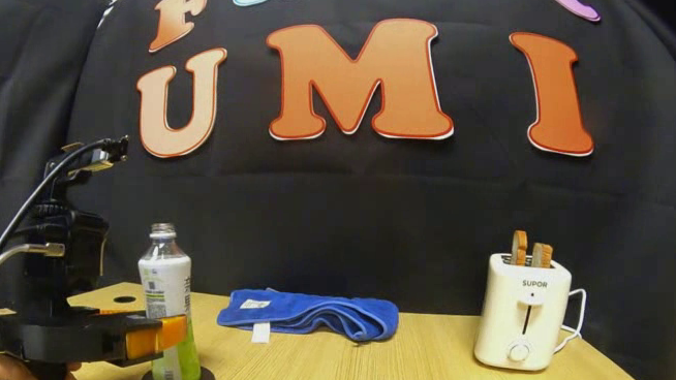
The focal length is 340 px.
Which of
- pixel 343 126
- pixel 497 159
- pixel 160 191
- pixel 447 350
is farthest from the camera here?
pixel 160 191

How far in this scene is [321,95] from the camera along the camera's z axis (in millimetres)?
656

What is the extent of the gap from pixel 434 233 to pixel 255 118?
44.6 centimetres

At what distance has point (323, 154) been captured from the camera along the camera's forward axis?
65.0 cm

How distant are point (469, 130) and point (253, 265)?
54.2 centimetres

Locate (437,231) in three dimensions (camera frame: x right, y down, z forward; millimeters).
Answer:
(187, 79, 596)

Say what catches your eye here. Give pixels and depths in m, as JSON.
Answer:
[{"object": "folded blue cloth", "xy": [313, 313], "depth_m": 0.529}, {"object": "cream toaster", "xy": [524, 324], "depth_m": 0.350}]

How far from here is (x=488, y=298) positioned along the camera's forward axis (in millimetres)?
411

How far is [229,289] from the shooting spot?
0.689 metres

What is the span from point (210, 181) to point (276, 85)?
0.285 meters

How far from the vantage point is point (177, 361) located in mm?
293

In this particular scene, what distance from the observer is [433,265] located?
59.8 centimetres

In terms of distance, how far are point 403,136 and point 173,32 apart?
751 millimetres

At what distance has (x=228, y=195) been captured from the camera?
690mm

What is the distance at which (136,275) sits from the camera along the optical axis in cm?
73.5

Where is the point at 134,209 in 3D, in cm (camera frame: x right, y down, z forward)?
(-52.5, 3.6, 75.0)

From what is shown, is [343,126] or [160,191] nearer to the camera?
[343,126]

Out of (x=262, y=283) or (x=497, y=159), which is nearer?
(x=497, y=159)
